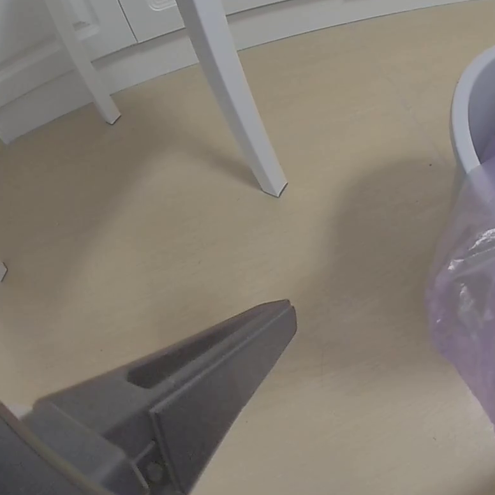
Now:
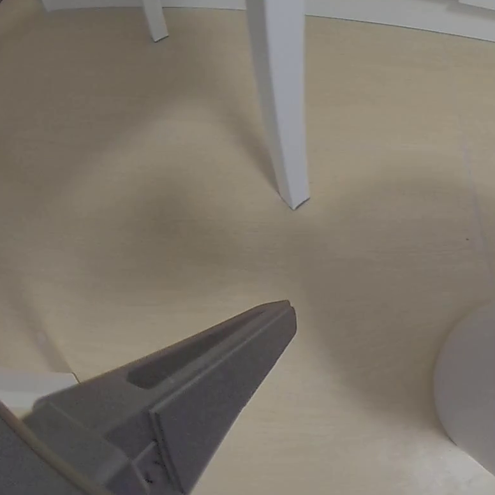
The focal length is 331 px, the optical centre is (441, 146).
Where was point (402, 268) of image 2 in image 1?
[384, 204]
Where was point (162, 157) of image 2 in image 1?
[156, 204]
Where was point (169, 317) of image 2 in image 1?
[208, 324]
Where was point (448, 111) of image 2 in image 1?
[376, 78]
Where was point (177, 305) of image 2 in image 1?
[211, 310]
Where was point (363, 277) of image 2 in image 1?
[355, 224]
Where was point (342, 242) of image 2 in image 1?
[327, 205]
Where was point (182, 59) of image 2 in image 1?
[141, 127]
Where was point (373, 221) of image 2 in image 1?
[346, 179]
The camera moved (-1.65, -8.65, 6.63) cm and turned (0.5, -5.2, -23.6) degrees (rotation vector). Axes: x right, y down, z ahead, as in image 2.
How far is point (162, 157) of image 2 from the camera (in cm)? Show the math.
In image 1: (156, 204)
Lens distortion: too large to triangulate
Depth ≈ 33.0 cm
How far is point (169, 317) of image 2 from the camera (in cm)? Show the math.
In image 1: (208, 324)
Lens distortion: too large to triangulate
Depth ≈ 24.9 cm
